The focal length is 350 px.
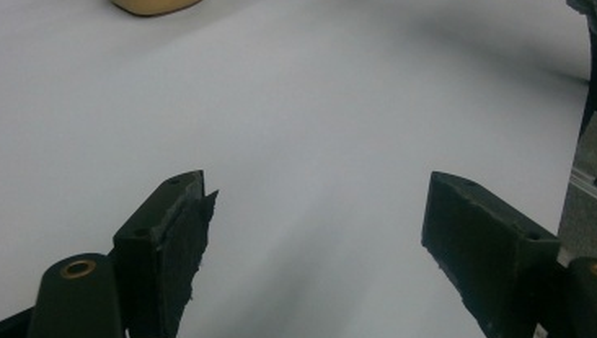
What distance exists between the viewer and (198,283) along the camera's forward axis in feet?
0.51

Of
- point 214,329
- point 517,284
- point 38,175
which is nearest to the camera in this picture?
point 517,284

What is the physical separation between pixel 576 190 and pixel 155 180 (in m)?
1.62

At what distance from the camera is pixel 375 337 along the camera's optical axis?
15.9cm

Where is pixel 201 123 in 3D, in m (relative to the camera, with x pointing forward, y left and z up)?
(0.213, 0.059, 0.028)

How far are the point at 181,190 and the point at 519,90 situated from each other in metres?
0.32

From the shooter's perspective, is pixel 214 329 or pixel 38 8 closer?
pixel 214 329

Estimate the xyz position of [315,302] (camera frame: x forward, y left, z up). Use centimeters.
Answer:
(16.2, -0.8, -6.2)

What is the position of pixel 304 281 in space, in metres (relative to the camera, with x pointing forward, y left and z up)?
(0.167, -0.003, -0.053)

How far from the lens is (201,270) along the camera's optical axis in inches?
6.30

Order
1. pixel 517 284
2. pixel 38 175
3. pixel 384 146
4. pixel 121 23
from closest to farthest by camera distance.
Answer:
pixel 517 284
pixel 38 175
pixel 384 146
pixel 121 23

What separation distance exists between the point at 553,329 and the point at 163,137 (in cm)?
18.9

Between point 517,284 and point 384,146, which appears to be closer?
point 517,284

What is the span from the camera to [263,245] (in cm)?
17.4

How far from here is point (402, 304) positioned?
170 mm

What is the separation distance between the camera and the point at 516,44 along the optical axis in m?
0.36

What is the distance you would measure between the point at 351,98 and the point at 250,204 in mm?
116

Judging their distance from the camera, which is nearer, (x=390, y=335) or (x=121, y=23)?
(x=390, y=335)

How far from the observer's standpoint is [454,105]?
27.5 cm

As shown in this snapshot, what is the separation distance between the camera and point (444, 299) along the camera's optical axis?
0.18 m

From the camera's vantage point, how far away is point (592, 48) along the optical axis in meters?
0.38

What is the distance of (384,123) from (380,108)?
0.58 inches

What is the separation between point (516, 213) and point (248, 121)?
0.546 ft
